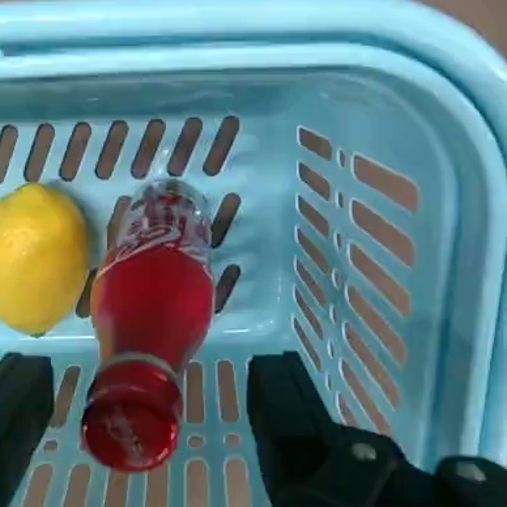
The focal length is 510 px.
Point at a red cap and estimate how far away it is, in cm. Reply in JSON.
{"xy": [133, 421], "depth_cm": 13.7}
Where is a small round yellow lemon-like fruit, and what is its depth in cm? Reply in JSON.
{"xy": [30, 259], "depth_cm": 26.5}
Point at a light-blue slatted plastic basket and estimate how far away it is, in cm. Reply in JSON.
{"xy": [337, 20], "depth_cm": 11.3}
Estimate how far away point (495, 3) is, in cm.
27.7
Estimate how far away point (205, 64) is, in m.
0.119
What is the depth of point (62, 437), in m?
0.270
